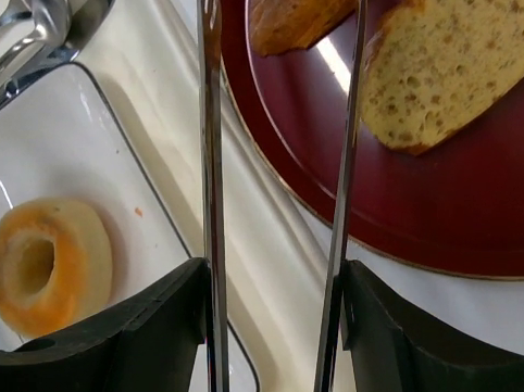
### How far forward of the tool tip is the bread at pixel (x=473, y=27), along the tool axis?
0.122 metres

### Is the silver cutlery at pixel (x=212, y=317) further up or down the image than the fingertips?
down

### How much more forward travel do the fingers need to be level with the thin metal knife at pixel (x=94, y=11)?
0.203 metres

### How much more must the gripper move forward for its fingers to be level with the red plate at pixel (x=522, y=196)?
0.076 metres

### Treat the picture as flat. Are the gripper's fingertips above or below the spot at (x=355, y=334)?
above

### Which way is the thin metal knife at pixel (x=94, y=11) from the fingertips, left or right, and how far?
left: 0.127 metres

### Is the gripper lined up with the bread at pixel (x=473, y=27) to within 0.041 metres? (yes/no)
no

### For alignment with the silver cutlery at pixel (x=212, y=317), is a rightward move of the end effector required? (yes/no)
no

